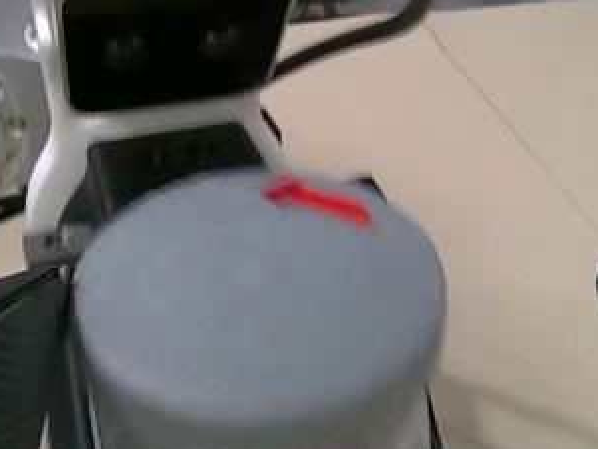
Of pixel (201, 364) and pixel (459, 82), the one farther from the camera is pixel (459, 82).
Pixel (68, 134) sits 158 mm from the camera.
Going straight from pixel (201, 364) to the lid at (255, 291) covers 12 mm.
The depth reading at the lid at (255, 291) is 93 mm.
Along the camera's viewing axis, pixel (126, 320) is 90 mm out.
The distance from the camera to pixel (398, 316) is 91 mm.
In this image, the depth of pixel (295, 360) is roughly 85 mm.
